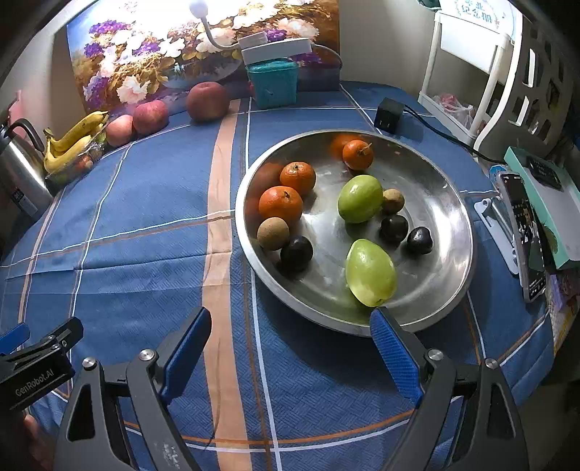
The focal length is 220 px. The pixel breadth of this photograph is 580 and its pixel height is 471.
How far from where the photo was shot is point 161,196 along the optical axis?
0.236m

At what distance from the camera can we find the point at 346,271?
0.543ft

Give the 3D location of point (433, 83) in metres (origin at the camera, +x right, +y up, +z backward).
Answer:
(0.387, 0.444, -0.375)

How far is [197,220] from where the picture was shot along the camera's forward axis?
21.7 centimetres

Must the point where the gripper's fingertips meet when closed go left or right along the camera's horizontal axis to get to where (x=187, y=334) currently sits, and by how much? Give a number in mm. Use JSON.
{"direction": "left", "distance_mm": 44}

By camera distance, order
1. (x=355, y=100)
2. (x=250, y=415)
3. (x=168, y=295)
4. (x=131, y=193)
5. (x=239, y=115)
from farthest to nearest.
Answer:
(x=355, y=100), (x=239, y=115), (x=131, y=193), (x=168, y=295), (x=250, y=415)

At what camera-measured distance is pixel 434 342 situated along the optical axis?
14.8 centimetres

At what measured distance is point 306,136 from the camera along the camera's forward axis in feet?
0.759

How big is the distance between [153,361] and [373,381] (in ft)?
0.485

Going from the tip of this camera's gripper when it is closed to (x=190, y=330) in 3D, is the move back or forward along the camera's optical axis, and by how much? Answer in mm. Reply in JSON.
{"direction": "back", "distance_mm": 45}

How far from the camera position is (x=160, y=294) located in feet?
0.588

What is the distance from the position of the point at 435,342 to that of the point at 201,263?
22.0cm

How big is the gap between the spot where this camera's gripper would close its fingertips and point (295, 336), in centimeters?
4.3

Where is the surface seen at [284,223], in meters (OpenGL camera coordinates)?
(-0.004, 0.021, -0.174)

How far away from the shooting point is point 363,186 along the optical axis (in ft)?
0.600

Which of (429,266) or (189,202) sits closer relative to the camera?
(429,266)

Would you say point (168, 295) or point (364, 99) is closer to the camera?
point (168, 295)

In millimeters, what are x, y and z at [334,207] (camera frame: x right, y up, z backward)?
(46, 43, -220)

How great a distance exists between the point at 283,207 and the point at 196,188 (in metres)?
0.121

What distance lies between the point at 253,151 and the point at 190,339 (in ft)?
0.801

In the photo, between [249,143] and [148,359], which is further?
[249,143]

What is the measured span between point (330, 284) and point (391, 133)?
0.272m

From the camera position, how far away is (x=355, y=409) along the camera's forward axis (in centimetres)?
12.8

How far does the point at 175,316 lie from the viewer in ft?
0.555

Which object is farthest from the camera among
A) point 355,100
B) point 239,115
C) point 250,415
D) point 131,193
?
point 355,100

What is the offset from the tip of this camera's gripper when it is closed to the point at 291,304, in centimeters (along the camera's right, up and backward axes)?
(0.0, 0.1, -1.2)

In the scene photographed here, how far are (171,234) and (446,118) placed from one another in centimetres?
59.0
